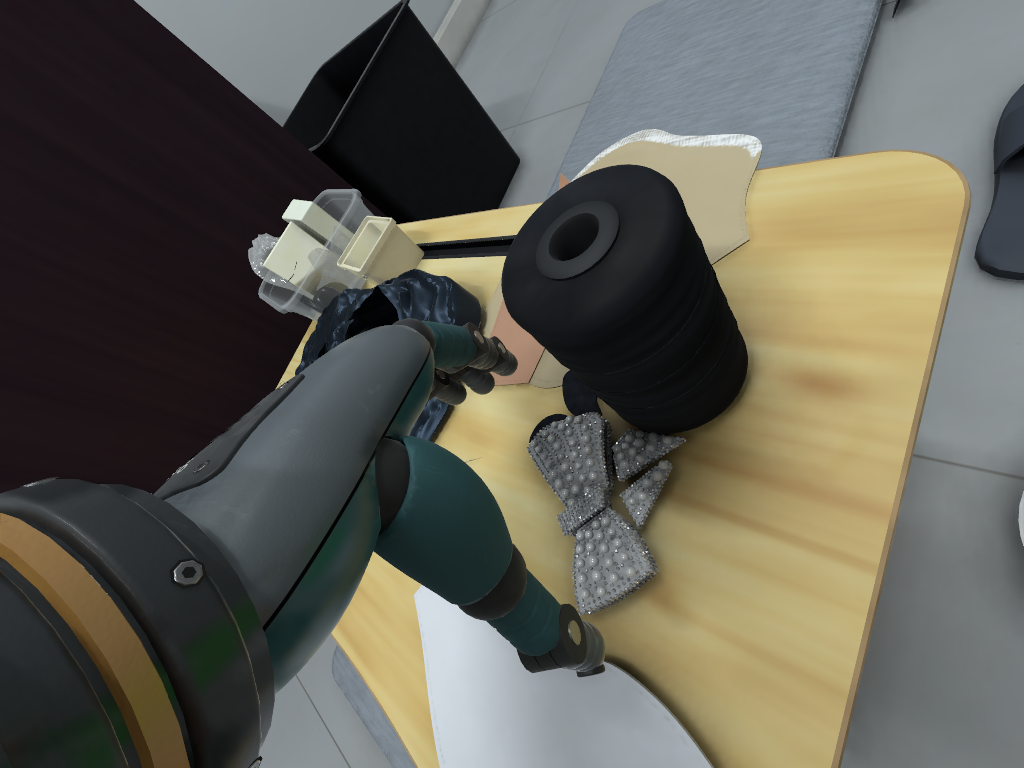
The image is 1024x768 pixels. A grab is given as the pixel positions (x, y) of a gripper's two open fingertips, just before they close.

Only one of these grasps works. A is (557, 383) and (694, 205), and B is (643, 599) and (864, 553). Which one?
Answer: A

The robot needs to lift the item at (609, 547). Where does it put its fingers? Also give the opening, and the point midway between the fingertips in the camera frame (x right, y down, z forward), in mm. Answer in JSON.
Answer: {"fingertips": [[523, 354], [738, 254]], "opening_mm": 88, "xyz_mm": [41, -28, 163]}

